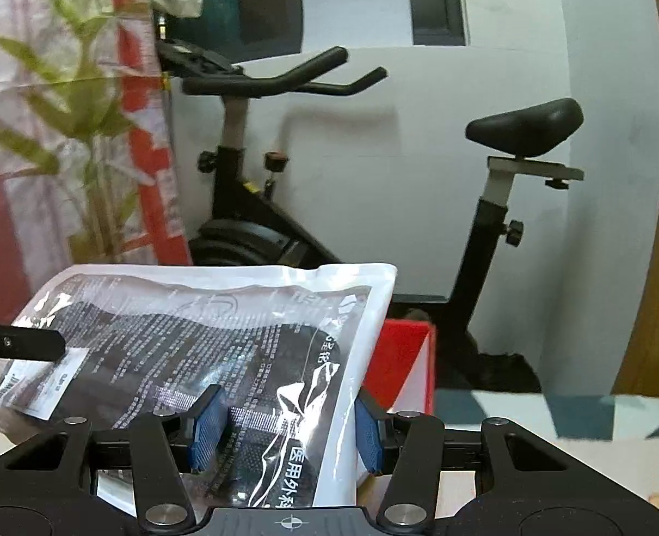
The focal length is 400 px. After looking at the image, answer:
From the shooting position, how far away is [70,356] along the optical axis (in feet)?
0.56

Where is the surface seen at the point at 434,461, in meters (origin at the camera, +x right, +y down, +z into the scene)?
(0.021, 0.037, 0.072)

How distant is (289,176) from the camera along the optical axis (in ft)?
3.80

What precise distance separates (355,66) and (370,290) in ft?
3.24

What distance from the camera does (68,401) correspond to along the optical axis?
0.15 metres

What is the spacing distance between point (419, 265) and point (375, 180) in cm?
26.6

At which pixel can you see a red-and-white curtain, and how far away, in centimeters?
(7, 109), 41.5 centimeters

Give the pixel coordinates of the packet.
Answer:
(219,349)

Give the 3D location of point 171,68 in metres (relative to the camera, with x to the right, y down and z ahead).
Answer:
(-0.322, -0.431, 0.745)

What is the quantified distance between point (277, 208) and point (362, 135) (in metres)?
0.34

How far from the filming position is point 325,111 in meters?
1.06

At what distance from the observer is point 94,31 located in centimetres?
54.0

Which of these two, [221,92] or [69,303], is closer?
[69,303]

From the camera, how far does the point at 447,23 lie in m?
0.99

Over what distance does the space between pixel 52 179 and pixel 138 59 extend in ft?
1.01

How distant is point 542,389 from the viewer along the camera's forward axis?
1.03 m

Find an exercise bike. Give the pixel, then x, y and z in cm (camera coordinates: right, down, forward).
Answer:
(252, 202), at (-17.3, -15.0, 90.6)

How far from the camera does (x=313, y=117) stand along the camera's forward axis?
1077mm

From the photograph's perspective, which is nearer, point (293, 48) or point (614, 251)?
point (614, 251)

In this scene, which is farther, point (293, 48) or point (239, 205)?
point (293, 48)
